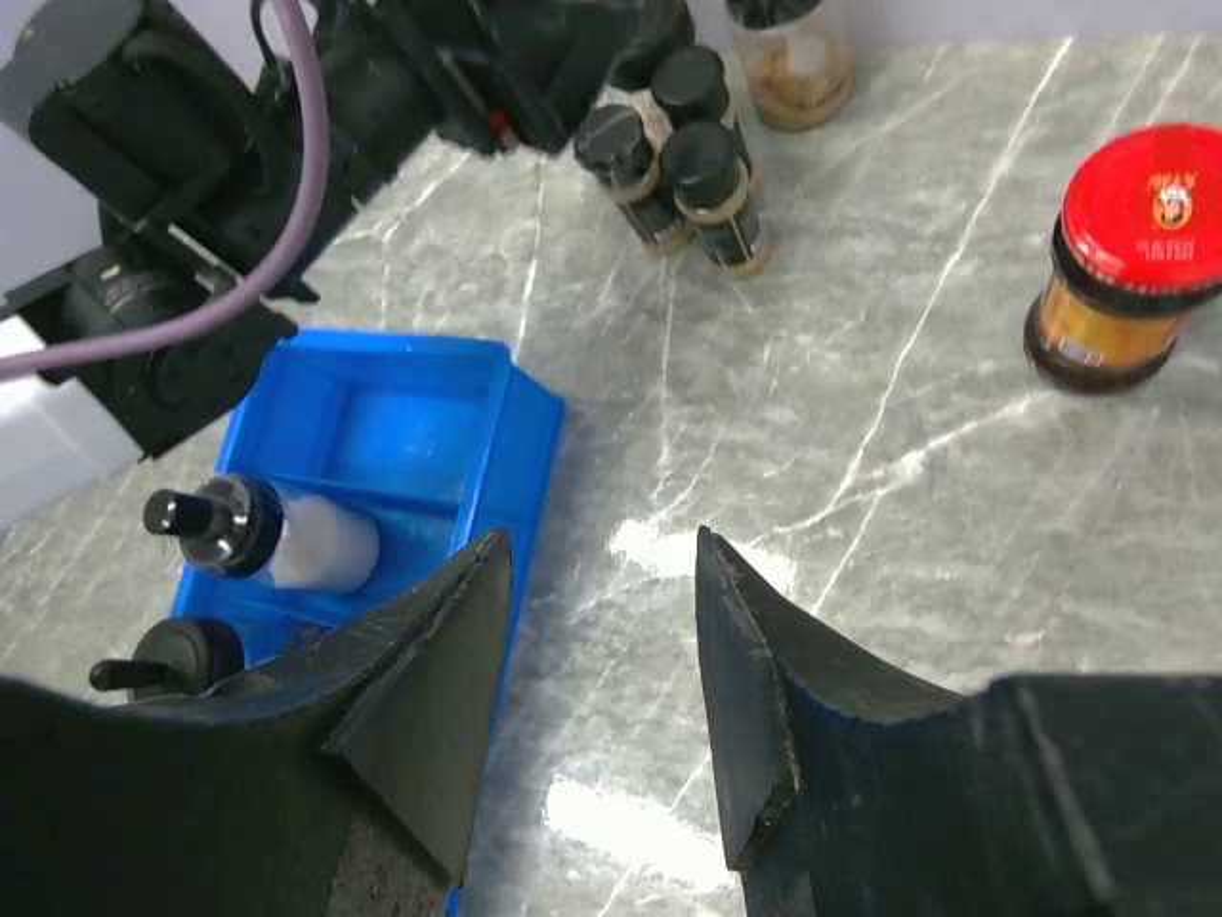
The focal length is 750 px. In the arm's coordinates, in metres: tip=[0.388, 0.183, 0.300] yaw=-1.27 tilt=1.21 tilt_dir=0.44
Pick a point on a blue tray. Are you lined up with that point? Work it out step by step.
Blue tray: at (413, 411)
Where the gripper would land, going straight down: (815, 640)
Gap right in the picture ≈ -0.265 m
Gap up in the picture ≈ 0.163 m
Picture right, in the arm's axes = (cos(yaw), sin(yaw)) = (cos(-1.27), sin(-1.27)) = (0.296, -0.955)
Picture up, in the arm's axes = (-sin(yaw), cos(yaw)) = (0.955, 0.296)
Move = gap right × picture right + gap up × picture up = -0.265 × (0.296, -0.955) + 0.163 × (0.955, 0.296) = (0.077, 0.301) m
Goal = tip + move = (0.388, 0.183) + (0.077, 0.301) = (0.465, 0.484) m
Length of the move = √(0.077² + 0.301²) = 0.311 m
Lined up (within 0.02 m)? 0.311 ≥ 0.02, so no
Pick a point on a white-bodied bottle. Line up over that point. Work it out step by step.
White-bodied bottle: at (289, 541)
Where the gripper would land, going straight down: (815, 640)
Gap right in the picture ≈ -0.284 m
Gap up in the picture ≈ 0.057 m
Picture right, in the arm's axes = (cos(yaw), sin(yaw)) = (cos(-1.27), sin(-1.27)) = (0.296, -0.955)
Picture up, in the arm's axes = (-sin(yaw), cos(yaw)) = (0.955, 0.296)
Move = gap right × picture right + gap up × picture up = -0.284 × (0.296, -0.955) + 0.057 × (0.955, 0.296) = (-0.030, 0.288) m
Goal = tip + move = (0.388, 0.183) + (-0.030, 0.288) = (0.358, 0.471) m
Length of the move = √((-0.030)² + 0.288²) = 0.290 m
Lined up already (within 0.02 m)? 0.290 ≥ 0.02, so no
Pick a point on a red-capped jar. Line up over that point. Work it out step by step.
Red-capped jar: at (1138, 249)
Where the gripper would land, going straight down: (815, 640)
Gap right in the picture ≈ 0.145 m
Gap up in the picture ≈ 0.125 m
Picture right, in the arm's axes = (cos(yaw), sin(yaw)) = (cos(-1.27), sin(-1.27)) = (0.296, -0.955)
Picture up, in the arm's axes = (-sin(yaw), cos(yaw)) = (0.955, 0.296)
Move = gap right × picture right + gap up × picture up = 0.145 × (0.296, -0.955) + 0.125 × (0.955, 0.296) = (0.162, -0.101) m
Goal = tip + move = (0.388, 0.183) + (0.162, -0.101) = (0.550, 0.082) m
Length of the move = √(0.162² + (-0.101)²) = 0.191 m
Lined up already (within 0.02 m)? 0.191 ≥ 0.02, so no
